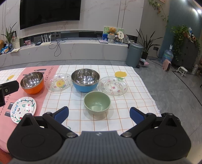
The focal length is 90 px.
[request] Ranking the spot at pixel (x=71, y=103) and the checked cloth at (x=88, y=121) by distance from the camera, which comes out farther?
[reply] The spot at pixel (x=71, y=103).
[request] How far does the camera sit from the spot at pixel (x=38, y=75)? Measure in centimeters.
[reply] ~39.8 centimeters.
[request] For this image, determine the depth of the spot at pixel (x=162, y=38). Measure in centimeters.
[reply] ~165.2 centimeters.
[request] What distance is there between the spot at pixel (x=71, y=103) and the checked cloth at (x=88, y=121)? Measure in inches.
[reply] ~4.1 inches.
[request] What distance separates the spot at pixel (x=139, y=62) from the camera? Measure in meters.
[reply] ~1.546 meters.
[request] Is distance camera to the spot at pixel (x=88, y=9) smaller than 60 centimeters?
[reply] No.
